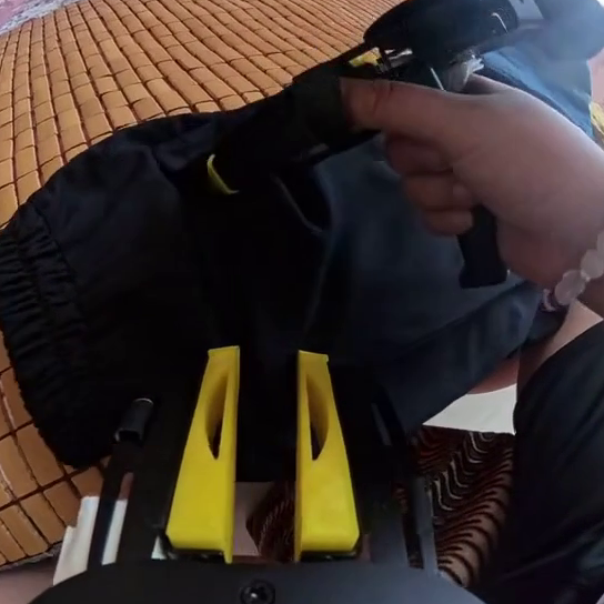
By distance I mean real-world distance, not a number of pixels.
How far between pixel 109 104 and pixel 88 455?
1.050 feet

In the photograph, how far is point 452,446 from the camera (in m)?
0.316

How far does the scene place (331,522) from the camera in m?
0.057

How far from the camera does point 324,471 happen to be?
70 millimetres

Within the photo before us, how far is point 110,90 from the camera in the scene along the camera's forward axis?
0.851ft

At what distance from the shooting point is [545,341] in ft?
0.934

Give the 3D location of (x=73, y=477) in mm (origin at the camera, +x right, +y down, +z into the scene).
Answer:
(-140, 105, 140)

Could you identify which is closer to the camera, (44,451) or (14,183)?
(44,451)

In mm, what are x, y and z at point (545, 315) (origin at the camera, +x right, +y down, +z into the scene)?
(256, 5, 275)

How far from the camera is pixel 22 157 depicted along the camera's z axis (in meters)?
0.208

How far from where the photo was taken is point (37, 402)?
4.66 inches

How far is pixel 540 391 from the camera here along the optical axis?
24.7 cm

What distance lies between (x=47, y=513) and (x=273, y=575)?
201 mm

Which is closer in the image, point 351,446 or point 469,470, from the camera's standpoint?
point 351,446

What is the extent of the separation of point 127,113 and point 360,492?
343 millimetres

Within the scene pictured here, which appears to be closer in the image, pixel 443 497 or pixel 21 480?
pixel 21 480

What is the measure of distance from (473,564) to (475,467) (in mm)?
100

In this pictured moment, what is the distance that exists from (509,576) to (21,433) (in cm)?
36.0

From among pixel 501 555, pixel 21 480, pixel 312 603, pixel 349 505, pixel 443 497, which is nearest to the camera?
pixel 312 603

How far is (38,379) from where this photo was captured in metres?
0.122

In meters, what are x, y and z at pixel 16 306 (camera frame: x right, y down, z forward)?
(-0.156, -0.004, 0.127)

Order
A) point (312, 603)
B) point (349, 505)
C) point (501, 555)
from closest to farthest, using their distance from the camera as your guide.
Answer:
point (312, 603)
point (349, 505)
point (501, 555)

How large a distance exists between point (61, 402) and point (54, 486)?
0.072 meters
